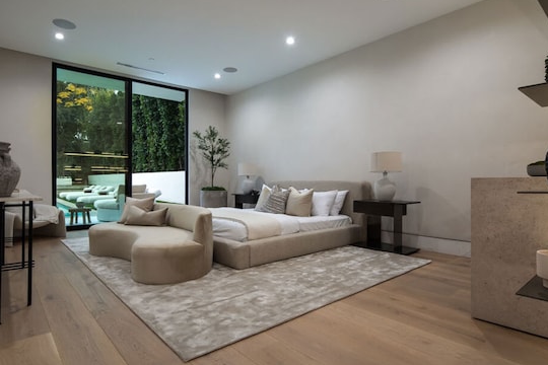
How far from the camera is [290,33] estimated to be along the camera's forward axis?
15.0 ft

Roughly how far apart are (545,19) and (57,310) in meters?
5.33

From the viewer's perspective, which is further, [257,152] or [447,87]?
[257,152]

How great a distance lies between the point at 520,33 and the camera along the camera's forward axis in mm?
3629

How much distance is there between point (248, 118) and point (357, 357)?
6028 mm

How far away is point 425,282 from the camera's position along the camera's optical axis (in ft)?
9.66

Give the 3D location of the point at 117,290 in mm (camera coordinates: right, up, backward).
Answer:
(-1327, -913, -2523)

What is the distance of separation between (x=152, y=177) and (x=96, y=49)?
2.65 metres

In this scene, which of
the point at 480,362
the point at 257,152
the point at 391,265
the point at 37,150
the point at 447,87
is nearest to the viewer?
the point at 480,362

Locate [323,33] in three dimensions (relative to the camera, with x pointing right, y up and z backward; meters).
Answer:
(0.70, 2.13, -4.59)

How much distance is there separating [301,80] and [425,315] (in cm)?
474

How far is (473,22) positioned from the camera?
13.0ft

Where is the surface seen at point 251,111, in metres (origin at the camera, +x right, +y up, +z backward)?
(-0.53, 1.60, -7.01)

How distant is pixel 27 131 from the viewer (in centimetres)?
503

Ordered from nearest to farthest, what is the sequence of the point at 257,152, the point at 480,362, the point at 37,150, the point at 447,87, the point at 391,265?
the point at 480,362 < the point at 391,265 < the point at 447,87 < the point at 37,150 < the point at 257,152

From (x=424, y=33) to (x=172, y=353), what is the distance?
478cm

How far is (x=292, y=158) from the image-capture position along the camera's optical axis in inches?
240

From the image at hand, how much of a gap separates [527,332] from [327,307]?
1222 millimetres

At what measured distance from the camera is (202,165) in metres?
7.22

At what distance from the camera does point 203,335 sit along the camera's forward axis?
1820 millimetres

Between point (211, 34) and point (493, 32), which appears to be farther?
point (211, 34)

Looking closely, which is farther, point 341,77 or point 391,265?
point 341,77

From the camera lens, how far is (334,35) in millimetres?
4656
